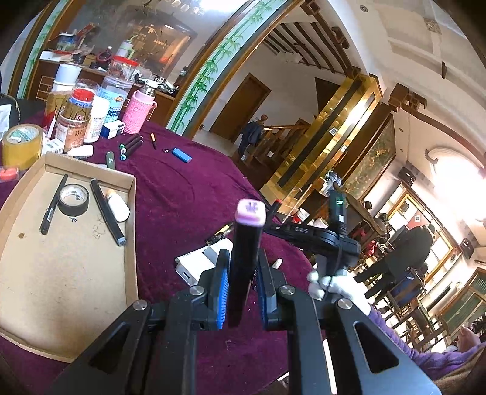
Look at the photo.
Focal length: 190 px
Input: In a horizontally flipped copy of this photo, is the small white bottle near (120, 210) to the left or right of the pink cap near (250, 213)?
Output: right
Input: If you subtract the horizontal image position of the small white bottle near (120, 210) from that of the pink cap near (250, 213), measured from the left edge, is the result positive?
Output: yes
